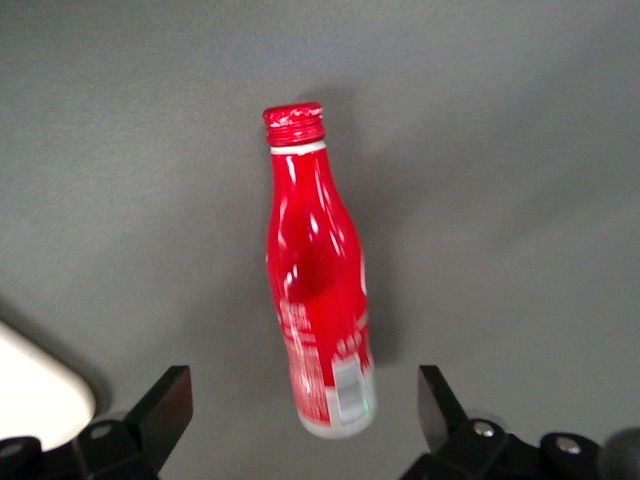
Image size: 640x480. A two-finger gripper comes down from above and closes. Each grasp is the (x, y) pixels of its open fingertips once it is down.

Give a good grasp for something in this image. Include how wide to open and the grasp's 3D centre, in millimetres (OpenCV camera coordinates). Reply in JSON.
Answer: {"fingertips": [[254, 281], [382, 261]], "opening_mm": 72, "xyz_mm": [-3, 17, 212]}

